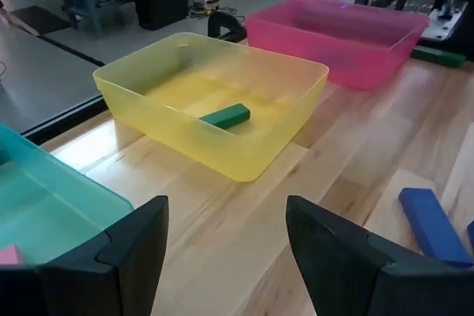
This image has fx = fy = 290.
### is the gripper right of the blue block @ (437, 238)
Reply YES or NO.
NO

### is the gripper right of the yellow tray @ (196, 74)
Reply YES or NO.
YES

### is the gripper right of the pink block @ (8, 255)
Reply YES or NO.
YES

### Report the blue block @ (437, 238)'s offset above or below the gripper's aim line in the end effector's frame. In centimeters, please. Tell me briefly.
Move 8.1 cm down.

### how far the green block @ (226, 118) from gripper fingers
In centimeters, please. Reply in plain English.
Straight-line range from the fingertips to the green block @ (226, 118): 26.7 cm.

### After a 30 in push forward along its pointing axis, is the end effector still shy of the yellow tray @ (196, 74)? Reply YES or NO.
NO

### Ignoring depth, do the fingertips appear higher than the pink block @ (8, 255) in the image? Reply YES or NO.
YES.

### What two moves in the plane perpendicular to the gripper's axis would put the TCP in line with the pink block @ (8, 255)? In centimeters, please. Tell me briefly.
You'd move 17.4 cm left and 9.9 cm down.

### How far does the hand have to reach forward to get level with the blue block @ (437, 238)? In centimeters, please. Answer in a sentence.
The blue block @ (437, 238) lies ahead of the gripper tips, along the gripper axis, by 9.6 cm.

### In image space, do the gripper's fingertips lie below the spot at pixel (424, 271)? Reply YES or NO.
NO.

